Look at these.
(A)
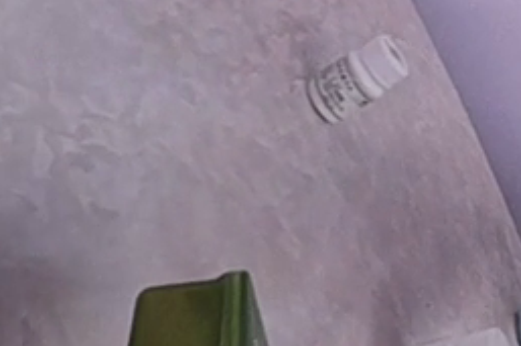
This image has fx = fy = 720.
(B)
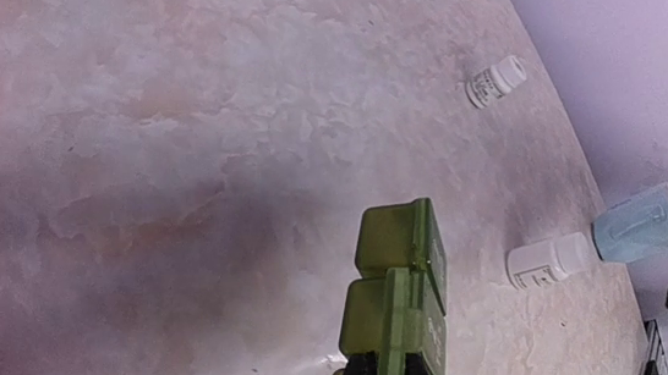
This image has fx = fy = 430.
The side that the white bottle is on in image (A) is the right.
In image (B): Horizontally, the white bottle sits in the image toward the right.
